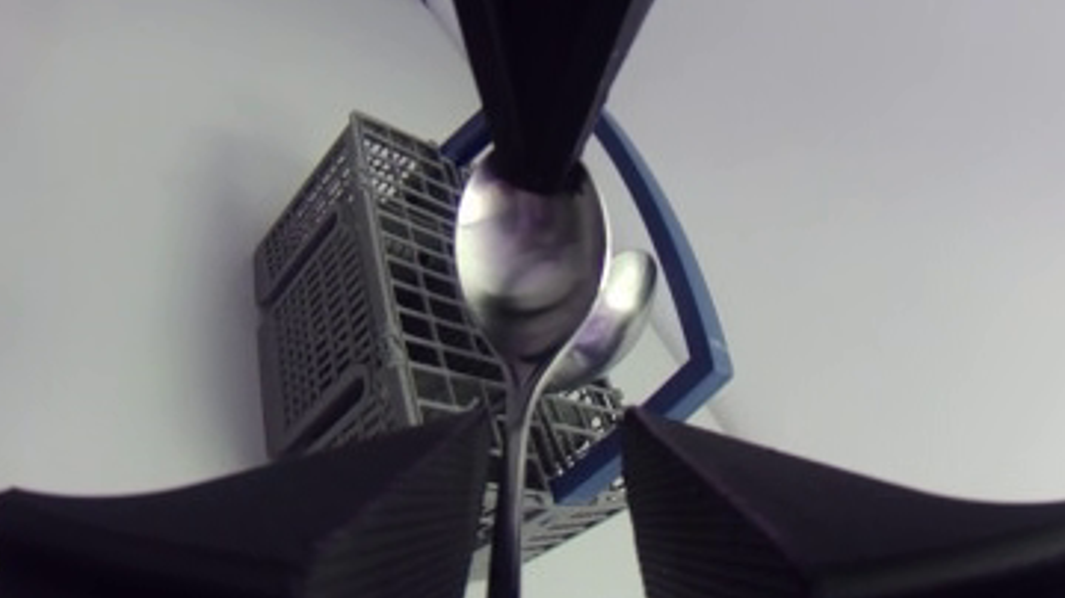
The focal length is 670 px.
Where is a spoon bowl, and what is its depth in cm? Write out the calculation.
Pixel: (528, 244)
Opposite edges: (511, 363), (539, 194)
Size in pixels = sqrt((539 - 511)**2 + (363 - 194)**2) = 171 px
True size ~ 3.0 cm
Distance from the camera = focal length * true size / size in pixels = 670 * 3.0 / 171 = 11.8 cm
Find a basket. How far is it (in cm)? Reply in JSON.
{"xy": [356, 256], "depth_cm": 30.2}
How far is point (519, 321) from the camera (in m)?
0.117
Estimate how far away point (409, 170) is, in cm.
36.1
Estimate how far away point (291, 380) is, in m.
0.313
